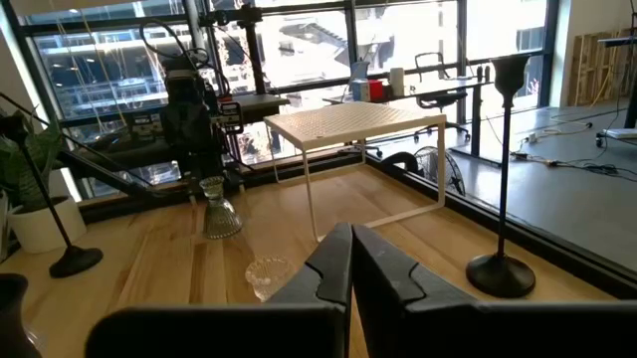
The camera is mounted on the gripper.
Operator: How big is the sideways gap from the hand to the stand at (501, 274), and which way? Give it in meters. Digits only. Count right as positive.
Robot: 0.179
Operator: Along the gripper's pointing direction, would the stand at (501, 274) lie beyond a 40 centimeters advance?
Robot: no
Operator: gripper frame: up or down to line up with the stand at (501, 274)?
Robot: down
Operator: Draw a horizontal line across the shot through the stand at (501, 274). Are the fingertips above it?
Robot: yes
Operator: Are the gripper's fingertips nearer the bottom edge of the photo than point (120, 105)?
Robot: yes
